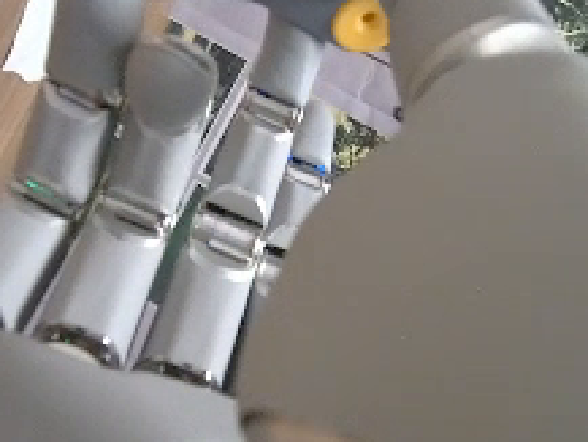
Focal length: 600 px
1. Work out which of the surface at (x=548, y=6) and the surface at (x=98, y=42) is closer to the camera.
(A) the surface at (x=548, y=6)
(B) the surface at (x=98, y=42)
B
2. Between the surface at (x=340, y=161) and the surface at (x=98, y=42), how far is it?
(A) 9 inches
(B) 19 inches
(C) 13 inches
B
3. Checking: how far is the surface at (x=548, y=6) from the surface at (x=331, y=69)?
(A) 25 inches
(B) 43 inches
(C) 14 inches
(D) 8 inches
D
